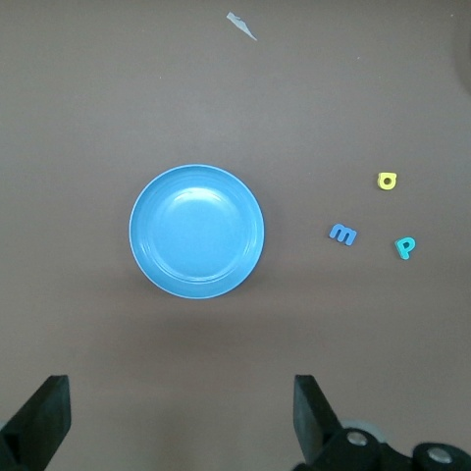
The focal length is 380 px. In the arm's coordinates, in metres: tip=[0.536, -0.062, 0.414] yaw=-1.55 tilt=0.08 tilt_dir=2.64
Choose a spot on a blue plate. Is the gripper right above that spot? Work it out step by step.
Blue plate: at (196, 220)
Where the gripper would land: (211, 236)
Gap right in the image ≈ -0.022 m
Gap up in the image ≈ 0.024 m
Image right, in the arm's axes = (cos(yaw), sin(yaw)) = (cos(-1.55), sin(-1.55)) = (0.021, -1.000)
Image up, in the arm's axes = (-sin(yaw), cos(yaw)) = (1.000, 0.021)
Move = gap right × image right + gap up × image up = -0.022 × (0.021, -1.000) + 0.024 × (1.000, 0.021) = (0.024, 0.023) m
Target = tip + move = (0.536, -0.062) + (0.024, 0.023) = (0.560, -0.039) m
Length of the move = √(0.024² + 0.023²) = 0.033 m
Lined up (within 0.02 m)? 0.033 ≥ 0.02, so no
